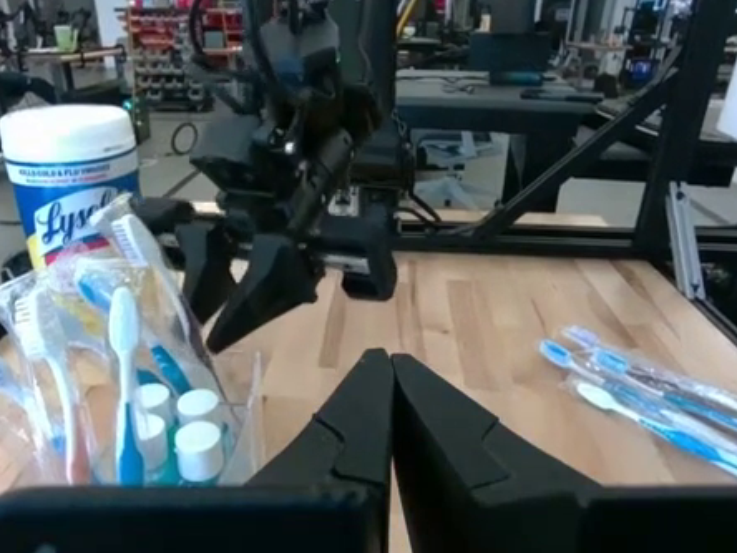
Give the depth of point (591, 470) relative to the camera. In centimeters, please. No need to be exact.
39 centimeters or so.
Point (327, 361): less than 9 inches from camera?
no
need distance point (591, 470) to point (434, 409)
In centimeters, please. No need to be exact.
I get 36 centimeters.
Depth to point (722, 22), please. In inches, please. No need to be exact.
About 23 inches from the camera.
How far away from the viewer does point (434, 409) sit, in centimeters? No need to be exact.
8 centimeters, roughly.
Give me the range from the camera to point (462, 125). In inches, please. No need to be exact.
It's 41 inches away.
